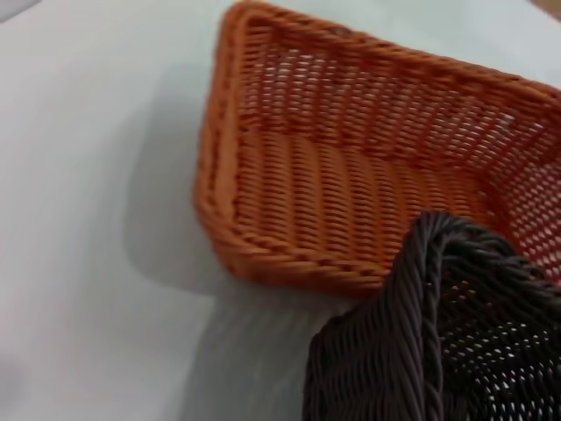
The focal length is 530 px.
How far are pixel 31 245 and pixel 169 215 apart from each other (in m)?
0.085

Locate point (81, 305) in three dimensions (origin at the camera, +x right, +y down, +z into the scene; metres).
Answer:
(-0.111, 0.053, 0.309)

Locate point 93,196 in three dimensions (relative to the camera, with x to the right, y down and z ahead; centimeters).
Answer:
(-11.7, -1.1, 34.7)

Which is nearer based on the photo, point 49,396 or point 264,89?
point 49,396

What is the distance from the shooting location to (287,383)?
1.048ft

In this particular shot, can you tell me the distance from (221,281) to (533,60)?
0.471 metres

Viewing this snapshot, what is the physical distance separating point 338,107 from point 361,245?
11.3 cm

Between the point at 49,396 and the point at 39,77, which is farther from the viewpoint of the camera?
the point at 39,77

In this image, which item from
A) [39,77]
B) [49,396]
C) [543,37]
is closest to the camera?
[49,396]

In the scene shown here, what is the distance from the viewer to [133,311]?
1.036ft

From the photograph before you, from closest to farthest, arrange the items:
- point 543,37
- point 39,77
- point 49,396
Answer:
point 49,396 < point 39,77 < point 543,37

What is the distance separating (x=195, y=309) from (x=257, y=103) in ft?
0.555

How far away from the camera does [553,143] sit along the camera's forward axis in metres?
0.410

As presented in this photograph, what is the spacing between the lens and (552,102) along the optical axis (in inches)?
15.87

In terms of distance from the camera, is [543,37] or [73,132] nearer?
[73,132]

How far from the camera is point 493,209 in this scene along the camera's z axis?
1.456ft

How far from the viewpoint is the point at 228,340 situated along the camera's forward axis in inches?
12.73

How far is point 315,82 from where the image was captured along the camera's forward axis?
404 mm

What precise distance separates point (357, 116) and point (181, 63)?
0.148m

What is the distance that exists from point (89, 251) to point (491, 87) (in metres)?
0.310

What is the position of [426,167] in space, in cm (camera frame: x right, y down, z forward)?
(12.8, -3.8, 45.1)

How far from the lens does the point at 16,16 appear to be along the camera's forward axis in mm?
403

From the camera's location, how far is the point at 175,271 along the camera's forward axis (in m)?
0.336
